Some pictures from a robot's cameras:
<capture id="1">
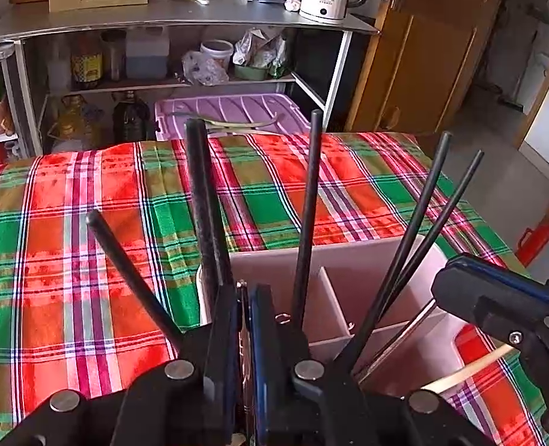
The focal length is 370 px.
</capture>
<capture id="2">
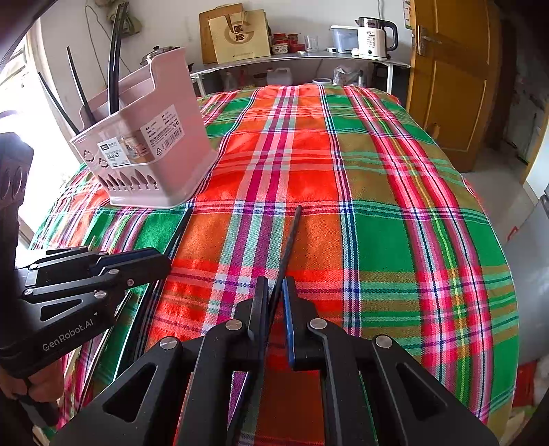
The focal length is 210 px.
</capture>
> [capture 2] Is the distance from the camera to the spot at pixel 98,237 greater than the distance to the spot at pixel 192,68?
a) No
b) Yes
a)
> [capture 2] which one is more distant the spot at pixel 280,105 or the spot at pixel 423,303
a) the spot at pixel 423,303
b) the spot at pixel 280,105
b)
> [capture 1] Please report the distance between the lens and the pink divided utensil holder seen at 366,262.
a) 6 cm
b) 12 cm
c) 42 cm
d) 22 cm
d)
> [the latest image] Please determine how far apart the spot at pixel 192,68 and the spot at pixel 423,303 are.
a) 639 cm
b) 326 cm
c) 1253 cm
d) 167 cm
d)
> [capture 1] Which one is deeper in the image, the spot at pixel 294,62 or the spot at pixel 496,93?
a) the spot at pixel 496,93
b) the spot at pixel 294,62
a)
